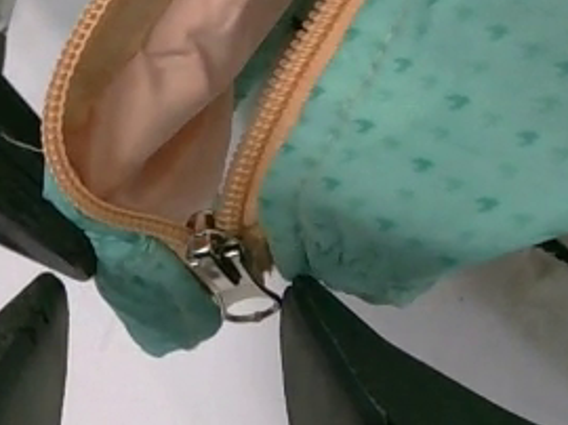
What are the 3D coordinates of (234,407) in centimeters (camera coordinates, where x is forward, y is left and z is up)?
(25.1, 1.6, -5.7)

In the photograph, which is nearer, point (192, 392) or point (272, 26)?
point (272, 26)

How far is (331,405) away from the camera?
0.335 ft

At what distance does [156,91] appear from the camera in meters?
0.138

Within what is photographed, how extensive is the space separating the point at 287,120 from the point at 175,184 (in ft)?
0.092

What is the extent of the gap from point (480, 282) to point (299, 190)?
0.219 feet

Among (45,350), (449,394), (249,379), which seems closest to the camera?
(449,394)

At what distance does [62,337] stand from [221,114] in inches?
1.92

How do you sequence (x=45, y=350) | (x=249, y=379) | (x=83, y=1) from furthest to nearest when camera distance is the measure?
(x=83, y=1) → (x=249, y=379) → (x=45, y=350)

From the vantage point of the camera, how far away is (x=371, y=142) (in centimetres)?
13.2

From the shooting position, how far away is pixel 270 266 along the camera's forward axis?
0.495 ft

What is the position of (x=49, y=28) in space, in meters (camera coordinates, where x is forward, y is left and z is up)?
(0.314, 0.091, 0.072)

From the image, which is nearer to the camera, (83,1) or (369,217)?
(369,217)

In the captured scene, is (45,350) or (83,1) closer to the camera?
(45,350)

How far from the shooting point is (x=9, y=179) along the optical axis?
0.152 metres

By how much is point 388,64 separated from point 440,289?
82mm

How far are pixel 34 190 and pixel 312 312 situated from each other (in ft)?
0.205

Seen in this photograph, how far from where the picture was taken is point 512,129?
5.10 inches

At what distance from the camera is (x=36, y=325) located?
0.115 metres

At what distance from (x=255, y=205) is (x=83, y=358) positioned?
0.628ft

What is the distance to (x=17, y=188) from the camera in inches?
6.03

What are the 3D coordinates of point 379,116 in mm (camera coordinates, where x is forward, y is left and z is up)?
(130, -14, 15)

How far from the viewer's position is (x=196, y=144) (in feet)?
0.499
